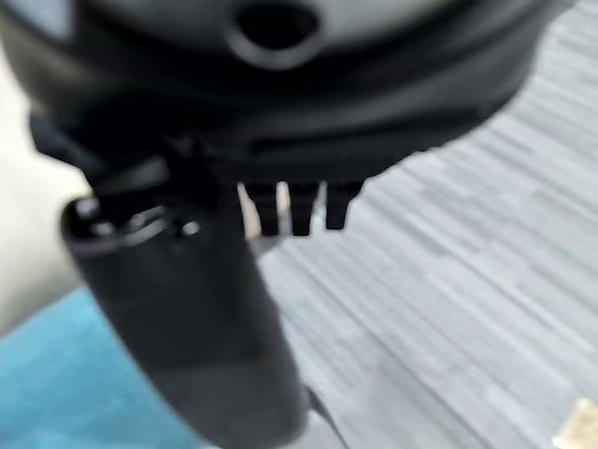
The estimated depth of the surface at x=266, y=354 from the camera is 9.8 centimeters.
From the surface at x=586, y=192 to the surface at x=13, y=209 it is 114.9 centimeters.
The camera is separated from the surface at x=108, y=368 by 36.4 centimeters.
Seen from the camera, the surface at x=586, y=192 lies at a depth of 70.6 centimeters.
In camera coordinates, the surface at x=296, y=229 has a depth of 13.7 centimeters.
